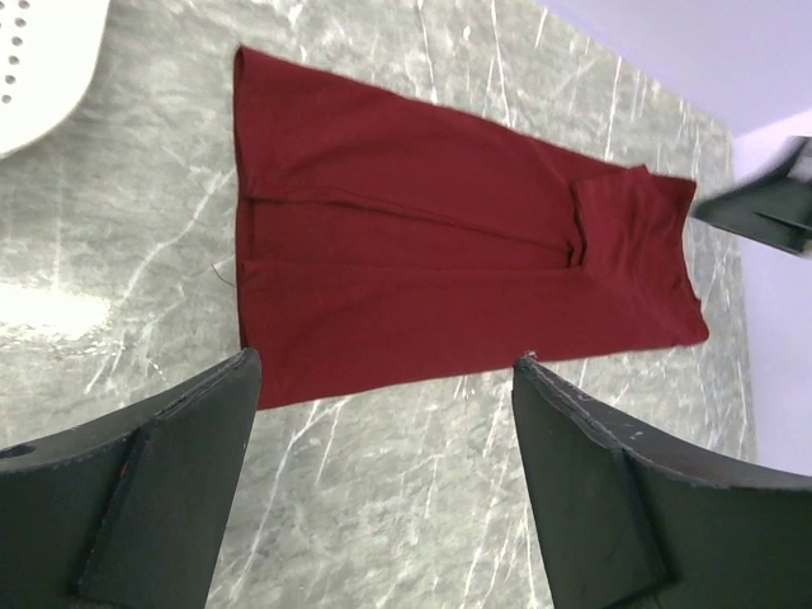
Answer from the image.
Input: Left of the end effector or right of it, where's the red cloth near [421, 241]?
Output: right
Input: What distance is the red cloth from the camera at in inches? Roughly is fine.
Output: 17 inches
